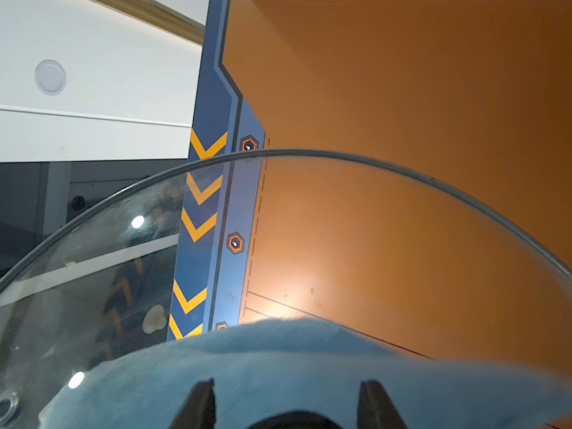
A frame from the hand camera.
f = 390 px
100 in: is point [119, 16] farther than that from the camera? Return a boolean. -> False
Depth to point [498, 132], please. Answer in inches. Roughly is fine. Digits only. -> 25
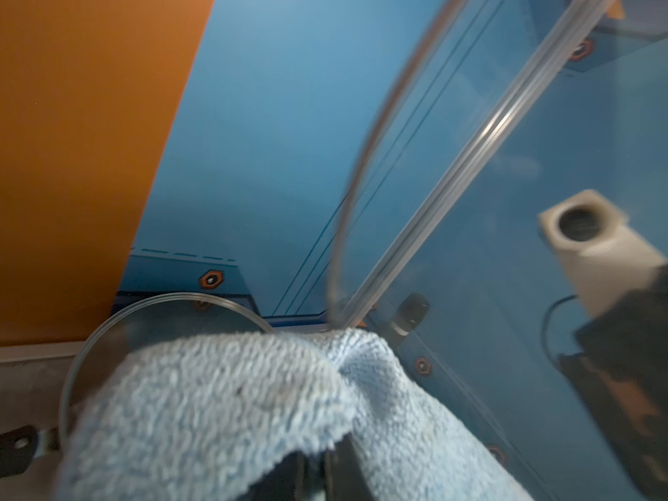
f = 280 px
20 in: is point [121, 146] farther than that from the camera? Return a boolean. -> False
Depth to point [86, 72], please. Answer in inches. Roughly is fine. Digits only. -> 10
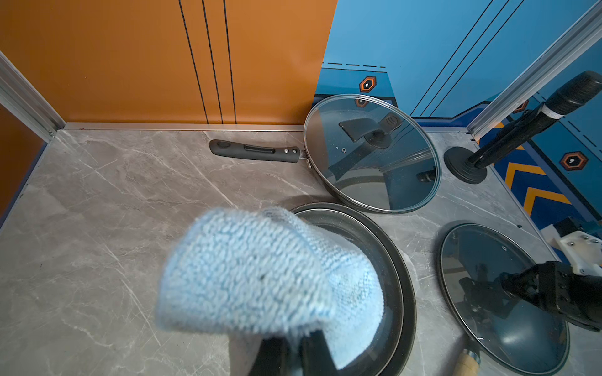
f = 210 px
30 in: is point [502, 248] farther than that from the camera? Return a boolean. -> False
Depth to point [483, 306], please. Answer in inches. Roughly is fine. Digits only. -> 16
